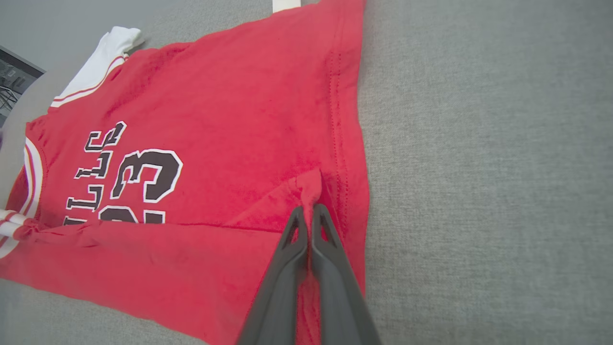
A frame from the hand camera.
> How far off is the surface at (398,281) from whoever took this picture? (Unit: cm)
~11 cm.
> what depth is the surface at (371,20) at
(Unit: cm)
~17 cm.
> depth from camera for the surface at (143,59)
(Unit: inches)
~9 in.
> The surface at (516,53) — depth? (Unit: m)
~0.13 m.
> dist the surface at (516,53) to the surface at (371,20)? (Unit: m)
~0.10 m.
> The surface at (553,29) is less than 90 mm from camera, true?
No.
